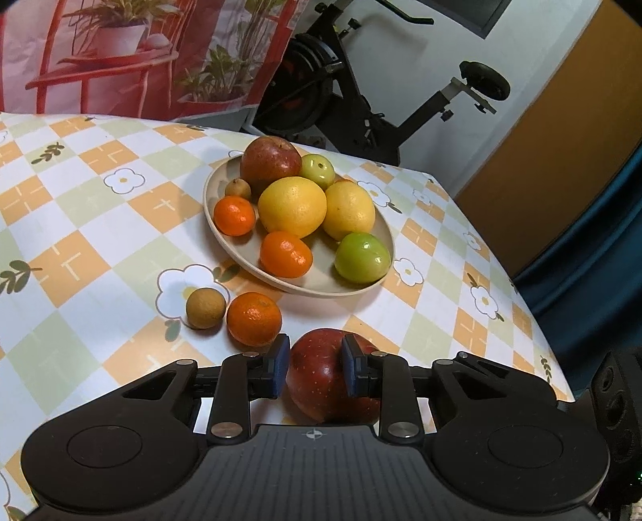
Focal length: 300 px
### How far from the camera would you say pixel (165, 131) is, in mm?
around 324 mm

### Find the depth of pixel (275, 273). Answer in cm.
around 23.5 cm

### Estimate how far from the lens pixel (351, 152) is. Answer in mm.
around 1235 mm

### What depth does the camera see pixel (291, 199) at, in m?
around 0.244 m

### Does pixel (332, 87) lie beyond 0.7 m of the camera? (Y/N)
Y

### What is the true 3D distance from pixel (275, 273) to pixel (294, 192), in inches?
around 2.7 in

